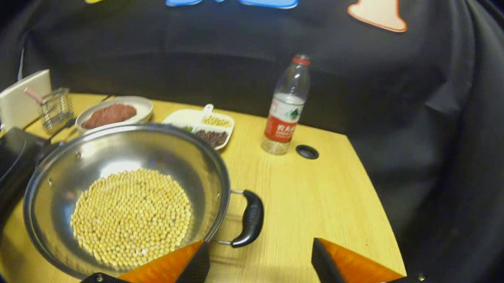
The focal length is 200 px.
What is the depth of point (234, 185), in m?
0.32
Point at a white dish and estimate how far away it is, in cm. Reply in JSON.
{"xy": [142, 104], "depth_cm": 46.4}
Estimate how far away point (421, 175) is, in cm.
51.2
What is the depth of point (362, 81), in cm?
43.7
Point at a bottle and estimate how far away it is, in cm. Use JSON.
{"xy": [291, 88], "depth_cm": 33.2}
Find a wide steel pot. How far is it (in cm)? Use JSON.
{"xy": [145, 145], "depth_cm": 27.5}
